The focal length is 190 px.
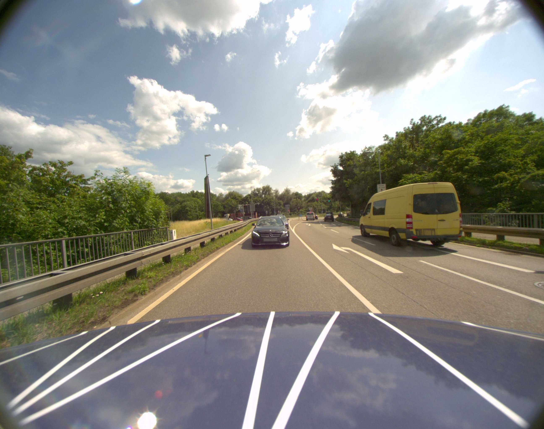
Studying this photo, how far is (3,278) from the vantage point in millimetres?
4624

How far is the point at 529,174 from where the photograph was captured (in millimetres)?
11362

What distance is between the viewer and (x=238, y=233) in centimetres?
1429

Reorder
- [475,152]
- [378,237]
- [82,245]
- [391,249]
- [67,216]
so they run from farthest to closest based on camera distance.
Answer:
[475,152] → [378,237] → [391,249] → [82,245] → [67,216]

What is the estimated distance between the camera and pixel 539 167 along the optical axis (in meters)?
13.0

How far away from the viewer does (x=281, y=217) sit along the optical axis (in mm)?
21420

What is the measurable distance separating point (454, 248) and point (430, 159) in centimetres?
1627

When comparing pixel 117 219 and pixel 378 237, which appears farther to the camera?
pixel 378 237

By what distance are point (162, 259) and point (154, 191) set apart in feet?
17.6

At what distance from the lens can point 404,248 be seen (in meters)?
7.63

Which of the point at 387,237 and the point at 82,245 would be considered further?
the point at 387,237

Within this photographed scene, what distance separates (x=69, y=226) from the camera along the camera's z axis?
6.95m

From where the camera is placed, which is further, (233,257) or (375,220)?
(375,220)

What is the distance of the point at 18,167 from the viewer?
341 inches

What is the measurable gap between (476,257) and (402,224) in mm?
2490

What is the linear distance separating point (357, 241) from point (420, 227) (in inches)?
176

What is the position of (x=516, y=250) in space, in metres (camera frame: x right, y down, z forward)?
(8.77, 1.22, 6.89)

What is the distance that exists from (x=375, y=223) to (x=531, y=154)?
52.3 feet

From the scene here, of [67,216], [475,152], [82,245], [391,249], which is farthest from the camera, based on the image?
[475,152]

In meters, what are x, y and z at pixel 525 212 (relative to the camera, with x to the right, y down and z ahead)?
(15.17, -0.27, 11.47)

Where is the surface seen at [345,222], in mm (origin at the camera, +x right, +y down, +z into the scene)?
(11056, 964, 29246)

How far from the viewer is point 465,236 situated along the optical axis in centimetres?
659

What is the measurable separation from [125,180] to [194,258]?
559cm
